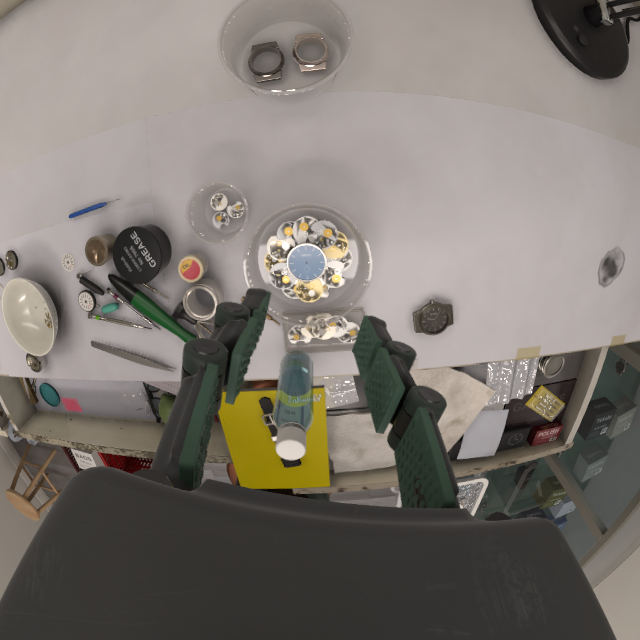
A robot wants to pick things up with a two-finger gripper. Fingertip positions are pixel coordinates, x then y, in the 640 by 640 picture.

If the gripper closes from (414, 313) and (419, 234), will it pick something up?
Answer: No

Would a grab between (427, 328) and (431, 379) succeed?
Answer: No

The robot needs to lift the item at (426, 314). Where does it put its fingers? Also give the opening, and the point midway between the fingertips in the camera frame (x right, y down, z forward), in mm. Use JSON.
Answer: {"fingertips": [[408, 292], [452, 341]], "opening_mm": 84, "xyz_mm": [122, -2, 347]}

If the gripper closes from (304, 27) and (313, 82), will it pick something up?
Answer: Yes

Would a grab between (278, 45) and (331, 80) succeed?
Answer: No

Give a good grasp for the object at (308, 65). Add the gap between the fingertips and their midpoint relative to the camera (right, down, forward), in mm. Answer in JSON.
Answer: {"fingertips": [[309, 18], [314, 92]], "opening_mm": 84, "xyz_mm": [-8, -249, 239]}

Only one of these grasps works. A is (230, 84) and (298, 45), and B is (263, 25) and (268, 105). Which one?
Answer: B

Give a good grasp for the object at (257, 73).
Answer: [[261, 31], [274, 98]]

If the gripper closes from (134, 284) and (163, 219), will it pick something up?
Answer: Yes

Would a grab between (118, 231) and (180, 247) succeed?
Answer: Yes

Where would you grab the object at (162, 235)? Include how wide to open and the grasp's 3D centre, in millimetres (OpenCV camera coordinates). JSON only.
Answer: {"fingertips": [[133, 215], [160, 285]], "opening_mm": 81, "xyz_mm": [-180, -72, 306]}

